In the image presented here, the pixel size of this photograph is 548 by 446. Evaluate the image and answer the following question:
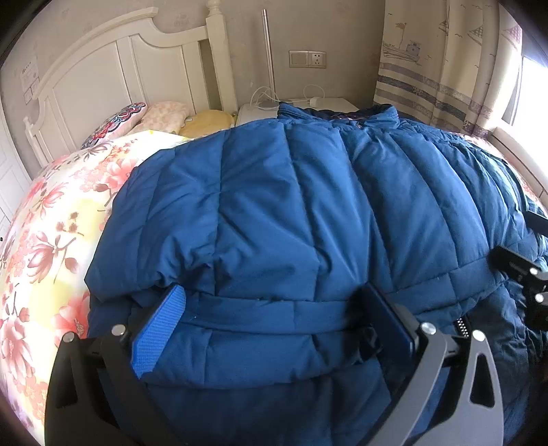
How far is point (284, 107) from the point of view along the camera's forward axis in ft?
0.940

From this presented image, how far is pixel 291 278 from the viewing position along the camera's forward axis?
100 millimetres

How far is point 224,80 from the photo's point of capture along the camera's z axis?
0.772 m

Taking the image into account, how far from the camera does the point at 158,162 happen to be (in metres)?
0.165

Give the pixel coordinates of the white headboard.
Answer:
(113, 69)

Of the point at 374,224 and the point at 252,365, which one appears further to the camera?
the point at 374,224

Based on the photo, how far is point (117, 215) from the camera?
134mm

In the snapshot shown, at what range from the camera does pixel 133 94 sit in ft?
2.377

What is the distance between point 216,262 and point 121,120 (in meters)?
0.849

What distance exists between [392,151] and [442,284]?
0.377 ft

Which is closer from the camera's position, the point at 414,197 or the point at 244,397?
the point at 244,397

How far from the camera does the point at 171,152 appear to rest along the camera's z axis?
0.173m

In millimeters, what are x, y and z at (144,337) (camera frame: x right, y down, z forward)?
(-50, 43, 62)

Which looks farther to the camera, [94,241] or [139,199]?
[94,241]

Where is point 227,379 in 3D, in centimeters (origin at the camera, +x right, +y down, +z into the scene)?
(-2.1, 7.3, 8.0)

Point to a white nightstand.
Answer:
[303,103]

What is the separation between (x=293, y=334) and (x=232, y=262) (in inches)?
1.80

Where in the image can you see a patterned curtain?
[445, 69]

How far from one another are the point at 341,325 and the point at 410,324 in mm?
38

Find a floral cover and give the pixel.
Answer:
(51,240)

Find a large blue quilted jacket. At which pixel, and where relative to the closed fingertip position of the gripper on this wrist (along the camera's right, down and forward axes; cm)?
[290,212], offset (1.0, -4.3, -1.6)

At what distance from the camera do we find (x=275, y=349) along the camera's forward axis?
0.289 ft
